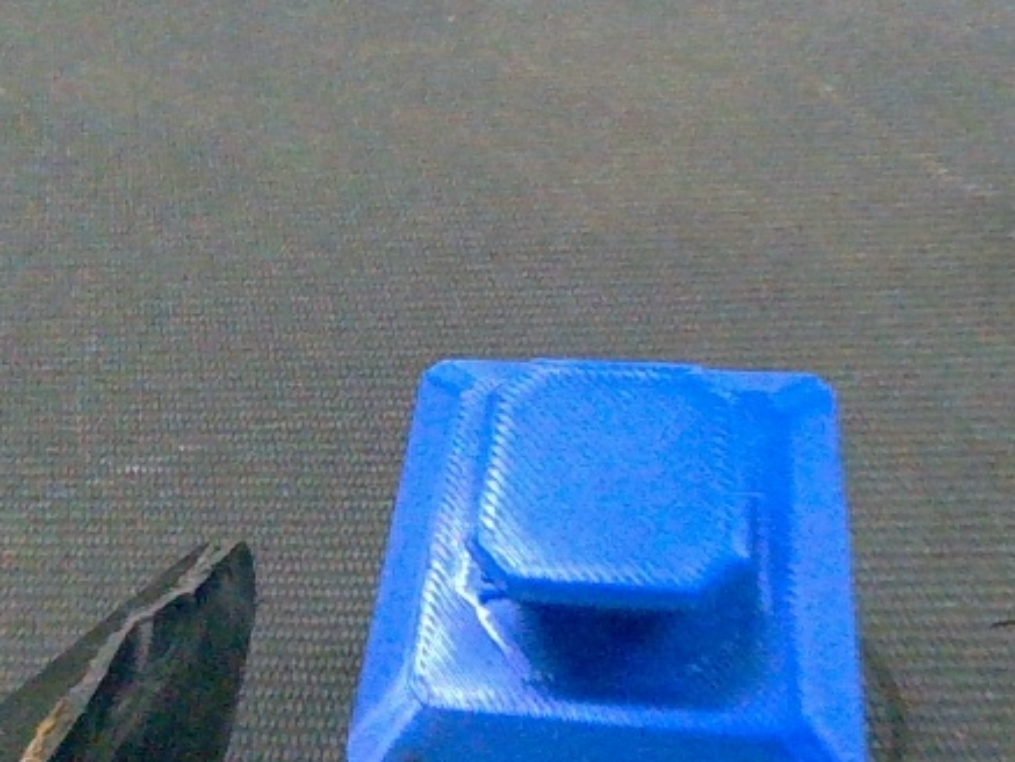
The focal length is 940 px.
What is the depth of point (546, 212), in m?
0.219
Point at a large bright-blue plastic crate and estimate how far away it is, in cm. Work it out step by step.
Position in the image: (614, 688)
Endpoints: (377, 606), (855, 641)
Apparent size = √((855 − 377)² + (641 − 606)²) = 479 px
Physical size ≈ 4.3 cm
Distance from the camera = focal length × physical size ÷ apparent size = 940 × 4.3 ÷ 479 = 8.4 cm
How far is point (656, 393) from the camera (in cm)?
8.4
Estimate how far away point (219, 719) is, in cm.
9.5
